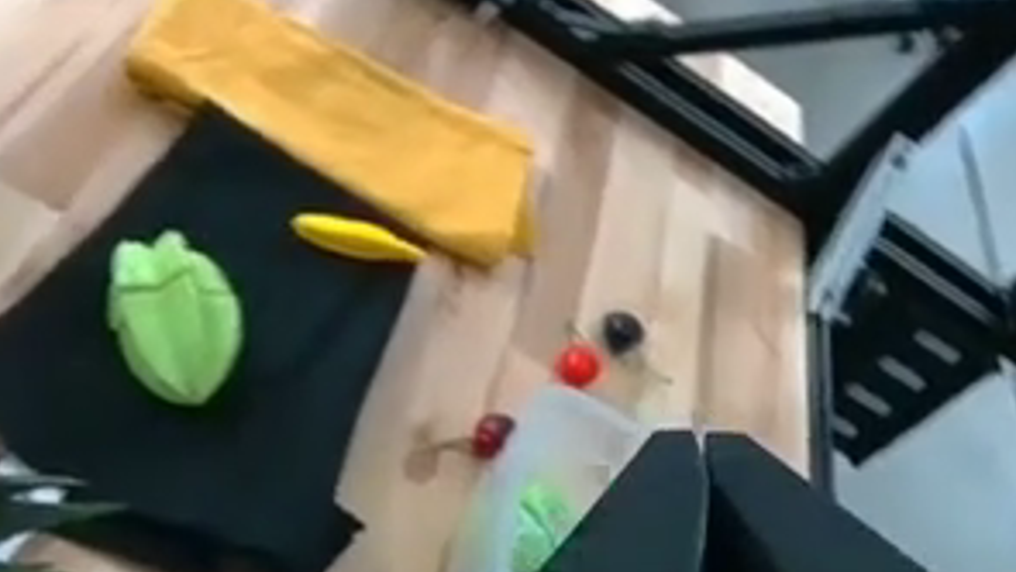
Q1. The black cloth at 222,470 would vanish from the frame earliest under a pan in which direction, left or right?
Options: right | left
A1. right

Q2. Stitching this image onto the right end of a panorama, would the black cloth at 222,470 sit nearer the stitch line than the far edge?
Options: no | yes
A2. yes

